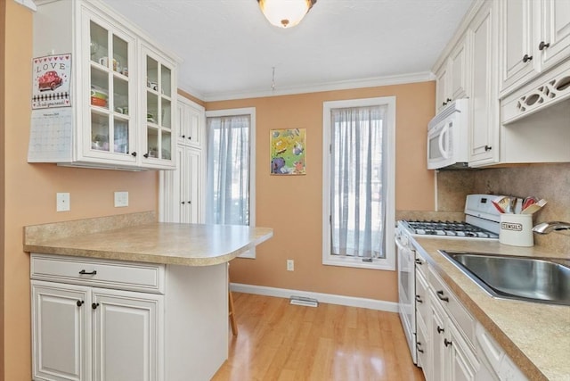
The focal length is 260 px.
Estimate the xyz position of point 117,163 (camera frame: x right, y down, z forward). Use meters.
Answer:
(-1.08, -0.17, 1.69)

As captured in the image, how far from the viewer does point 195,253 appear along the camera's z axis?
1278 mm

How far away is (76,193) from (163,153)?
0.63 meters

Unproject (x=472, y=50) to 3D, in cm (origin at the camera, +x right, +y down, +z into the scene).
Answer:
(123, -91, 171)

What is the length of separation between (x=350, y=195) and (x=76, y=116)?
2.44 metres

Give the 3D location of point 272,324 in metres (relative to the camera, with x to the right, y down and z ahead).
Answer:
(-0.11, 1.26, 2.48)

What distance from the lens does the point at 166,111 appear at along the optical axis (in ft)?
7.04

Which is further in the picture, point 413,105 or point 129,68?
point 413,105

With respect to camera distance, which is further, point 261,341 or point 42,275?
point 261,341

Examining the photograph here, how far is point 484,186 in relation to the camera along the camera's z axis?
232cm

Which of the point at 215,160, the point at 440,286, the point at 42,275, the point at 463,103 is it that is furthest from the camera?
the point at 215,160

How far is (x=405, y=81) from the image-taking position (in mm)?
2705

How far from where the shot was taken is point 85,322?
4.68 feet

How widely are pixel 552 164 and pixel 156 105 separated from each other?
2610mm

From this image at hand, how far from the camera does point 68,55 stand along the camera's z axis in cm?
146

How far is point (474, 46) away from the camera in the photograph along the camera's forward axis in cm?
169

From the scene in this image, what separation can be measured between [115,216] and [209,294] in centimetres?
102

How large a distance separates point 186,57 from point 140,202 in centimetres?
137

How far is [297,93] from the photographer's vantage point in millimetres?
3043

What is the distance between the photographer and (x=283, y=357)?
2.00 meters

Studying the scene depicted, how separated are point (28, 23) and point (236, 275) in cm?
281

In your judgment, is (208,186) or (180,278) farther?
(208,186)

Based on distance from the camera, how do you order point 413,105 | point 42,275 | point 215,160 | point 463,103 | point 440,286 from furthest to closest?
point 215,160
point 413,105
point 463,103
point 42,275
point 440,286
